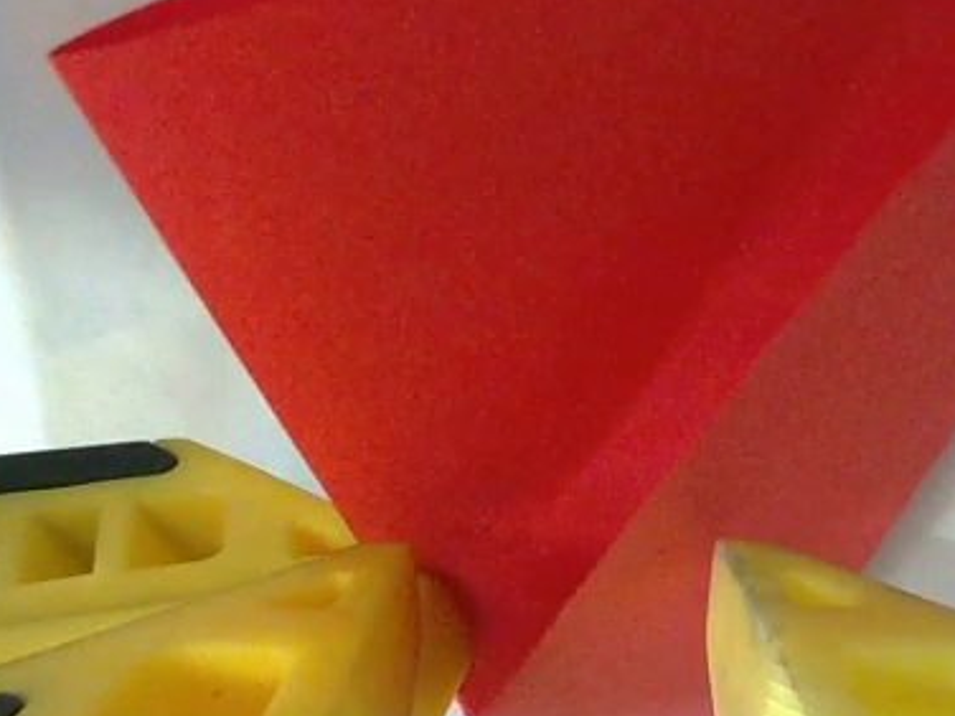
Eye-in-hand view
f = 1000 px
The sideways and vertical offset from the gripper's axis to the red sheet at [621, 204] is 4 mm right and 38 mm up.
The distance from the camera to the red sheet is 81 mm.
